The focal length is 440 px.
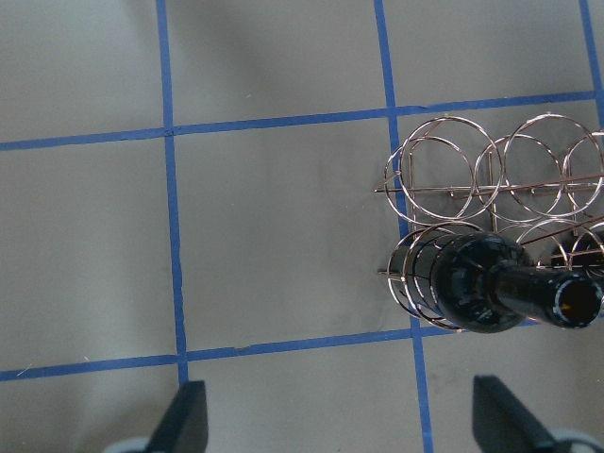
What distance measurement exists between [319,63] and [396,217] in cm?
18.9

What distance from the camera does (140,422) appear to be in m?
0.443

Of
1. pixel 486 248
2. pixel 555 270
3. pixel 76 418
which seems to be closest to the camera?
pixel 555 270

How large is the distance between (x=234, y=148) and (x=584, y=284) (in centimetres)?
35.4

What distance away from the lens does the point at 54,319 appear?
0.450 metres

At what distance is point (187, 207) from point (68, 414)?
0.797 ft

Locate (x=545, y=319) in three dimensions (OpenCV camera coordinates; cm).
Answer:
(11.9, 4.8, 21.7)

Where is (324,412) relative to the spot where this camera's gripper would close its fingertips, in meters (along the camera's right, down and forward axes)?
(0.006, 0.134, 0.288)

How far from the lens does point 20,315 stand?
1.475 ft

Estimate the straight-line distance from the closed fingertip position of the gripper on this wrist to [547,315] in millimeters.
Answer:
119

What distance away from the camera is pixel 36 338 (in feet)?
1.469

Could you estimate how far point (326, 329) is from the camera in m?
0.455

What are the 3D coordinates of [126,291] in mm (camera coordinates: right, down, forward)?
(-188, 70, 454)

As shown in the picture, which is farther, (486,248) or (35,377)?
(35,377)

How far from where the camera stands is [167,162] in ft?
1.531

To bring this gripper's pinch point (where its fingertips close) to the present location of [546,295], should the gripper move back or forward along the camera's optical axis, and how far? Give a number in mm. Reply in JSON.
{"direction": "forward", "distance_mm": 52}

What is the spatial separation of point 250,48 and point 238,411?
0.387 meters

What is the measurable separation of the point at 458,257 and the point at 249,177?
24.5 centimetres

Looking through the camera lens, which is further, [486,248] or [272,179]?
[272,179]

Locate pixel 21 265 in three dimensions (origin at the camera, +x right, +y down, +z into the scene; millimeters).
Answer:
(-299, 44, 454)

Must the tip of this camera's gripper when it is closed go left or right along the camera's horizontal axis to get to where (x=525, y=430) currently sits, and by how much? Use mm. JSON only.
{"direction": "right", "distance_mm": 45}

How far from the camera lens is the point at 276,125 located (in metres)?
0.473

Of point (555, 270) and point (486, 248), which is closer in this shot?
point (555, 270)

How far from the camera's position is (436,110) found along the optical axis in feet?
1.570

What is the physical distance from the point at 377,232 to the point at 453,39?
234 millimetres

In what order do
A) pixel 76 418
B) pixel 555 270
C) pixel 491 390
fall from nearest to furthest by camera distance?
pixel 491 390 → pixel 555 270 → pixel 76 418

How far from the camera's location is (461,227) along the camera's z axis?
46.8cm
